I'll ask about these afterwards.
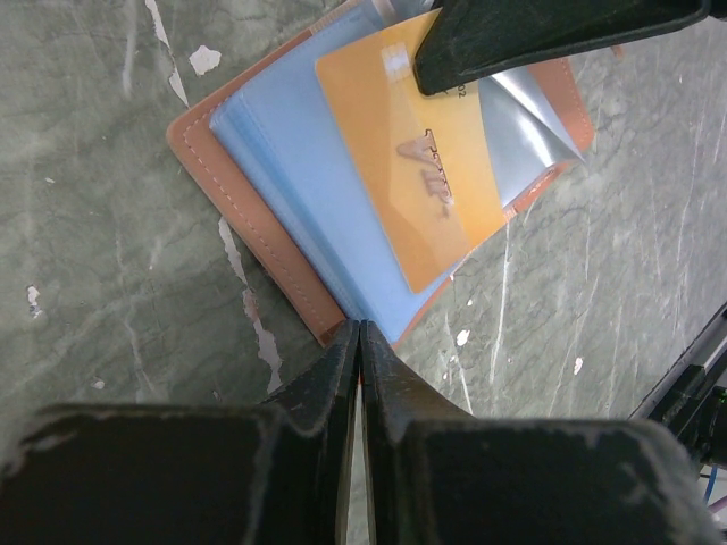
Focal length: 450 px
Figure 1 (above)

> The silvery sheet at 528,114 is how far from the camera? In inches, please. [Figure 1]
6.7 inches
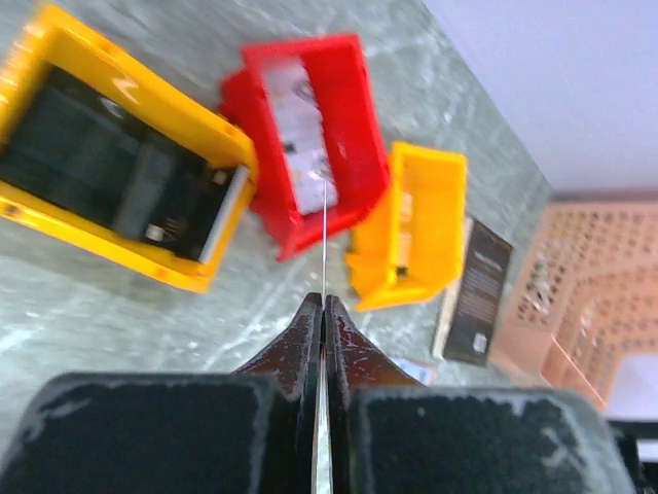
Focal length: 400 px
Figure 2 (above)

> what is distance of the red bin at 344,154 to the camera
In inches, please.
16.3 inches
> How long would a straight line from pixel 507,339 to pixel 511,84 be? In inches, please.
15.7 inches
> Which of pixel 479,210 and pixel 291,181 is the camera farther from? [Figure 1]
pixel 479,210
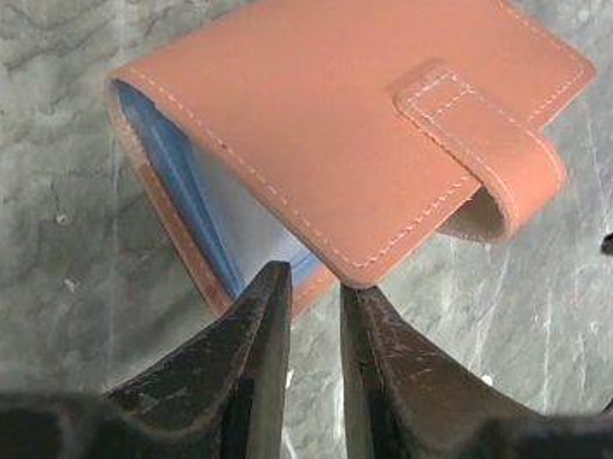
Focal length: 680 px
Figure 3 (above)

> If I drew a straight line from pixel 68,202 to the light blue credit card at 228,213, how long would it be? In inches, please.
1.5 inches
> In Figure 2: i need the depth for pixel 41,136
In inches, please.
11.0 inches
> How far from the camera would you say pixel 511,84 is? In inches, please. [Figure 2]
22.9 inches
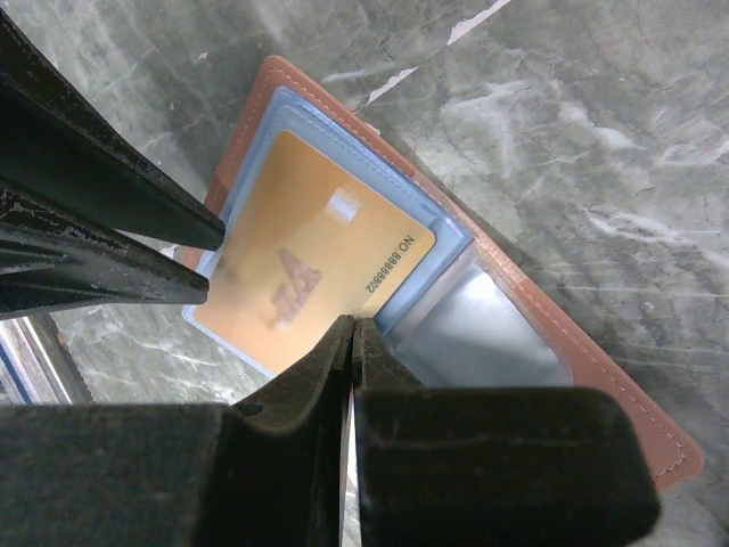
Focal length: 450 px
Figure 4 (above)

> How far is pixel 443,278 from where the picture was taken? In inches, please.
5.1 inches
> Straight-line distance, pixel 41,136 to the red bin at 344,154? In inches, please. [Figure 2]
10.1 inches
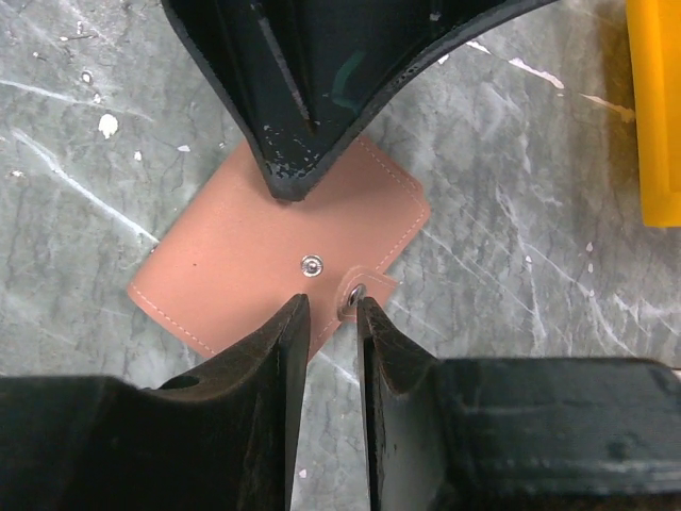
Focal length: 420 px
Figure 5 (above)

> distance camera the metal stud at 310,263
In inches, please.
6.4 inches
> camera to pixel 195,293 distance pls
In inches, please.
6.1 inches
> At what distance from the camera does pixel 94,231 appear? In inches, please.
6.5 inches
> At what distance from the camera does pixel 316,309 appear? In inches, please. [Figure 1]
5.5 inches
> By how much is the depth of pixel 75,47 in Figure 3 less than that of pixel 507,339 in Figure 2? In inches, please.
20.2 inches
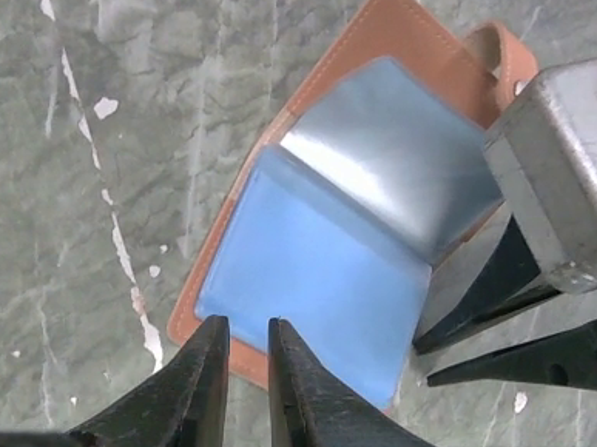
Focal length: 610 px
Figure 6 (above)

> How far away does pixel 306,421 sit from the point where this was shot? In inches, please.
3.4 inches
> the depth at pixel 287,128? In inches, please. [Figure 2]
15.2 inches
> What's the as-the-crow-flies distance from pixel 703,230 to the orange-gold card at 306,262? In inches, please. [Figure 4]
4.2 inches
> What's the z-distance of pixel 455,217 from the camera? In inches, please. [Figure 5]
7.7 inches
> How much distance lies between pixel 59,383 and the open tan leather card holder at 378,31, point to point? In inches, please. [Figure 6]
6.6 inches
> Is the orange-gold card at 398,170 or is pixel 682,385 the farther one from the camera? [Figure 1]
pixel 682,385
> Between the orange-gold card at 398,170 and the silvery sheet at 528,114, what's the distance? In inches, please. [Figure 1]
2.5 inches
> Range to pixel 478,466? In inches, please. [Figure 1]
1.2 inches
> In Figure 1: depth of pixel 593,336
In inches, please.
10.4 inches
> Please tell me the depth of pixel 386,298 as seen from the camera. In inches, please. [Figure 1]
6.0 inches
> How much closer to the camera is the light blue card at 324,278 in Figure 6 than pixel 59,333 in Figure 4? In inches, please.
2.2 inches
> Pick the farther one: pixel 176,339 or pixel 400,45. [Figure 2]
pixel 400,45
